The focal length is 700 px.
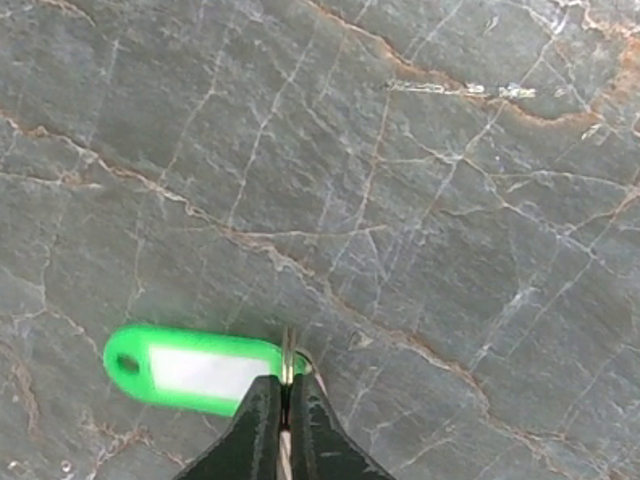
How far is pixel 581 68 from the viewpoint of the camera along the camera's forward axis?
0.428ft

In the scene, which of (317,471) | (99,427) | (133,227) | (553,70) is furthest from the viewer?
(99,427)

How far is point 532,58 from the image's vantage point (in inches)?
5.15

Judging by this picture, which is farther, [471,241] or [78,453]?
[78,453]

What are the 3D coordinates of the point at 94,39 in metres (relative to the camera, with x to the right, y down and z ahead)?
(-0.044, -0.039, 0.138)

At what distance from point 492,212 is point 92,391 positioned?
10.5cm

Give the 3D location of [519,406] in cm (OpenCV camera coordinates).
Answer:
(4.5, 3.8, 15.8)

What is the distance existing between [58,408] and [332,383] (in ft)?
0.234

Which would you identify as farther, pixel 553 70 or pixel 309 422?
pixel 553 70

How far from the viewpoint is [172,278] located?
156 millimetres

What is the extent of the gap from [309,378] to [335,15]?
6.9cm

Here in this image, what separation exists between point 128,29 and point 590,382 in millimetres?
122

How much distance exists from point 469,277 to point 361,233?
0.97 inches

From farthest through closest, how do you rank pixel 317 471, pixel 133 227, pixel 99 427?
pixel 99 427
pixel 133 227
pixel 317 471

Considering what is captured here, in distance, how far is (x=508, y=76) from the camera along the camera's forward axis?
0.133 metres

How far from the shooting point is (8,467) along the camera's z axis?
183 millimetres

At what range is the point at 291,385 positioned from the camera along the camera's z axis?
13.6 cm

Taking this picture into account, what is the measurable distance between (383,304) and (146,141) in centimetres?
6.1

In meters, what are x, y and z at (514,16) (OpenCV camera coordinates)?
(0.034, -0.039, 0.129)

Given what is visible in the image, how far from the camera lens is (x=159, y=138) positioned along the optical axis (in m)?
0.144

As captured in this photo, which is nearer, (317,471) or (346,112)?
(317,471)

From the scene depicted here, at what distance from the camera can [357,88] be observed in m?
0.136

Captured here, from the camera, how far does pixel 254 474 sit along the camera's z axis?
90 mm
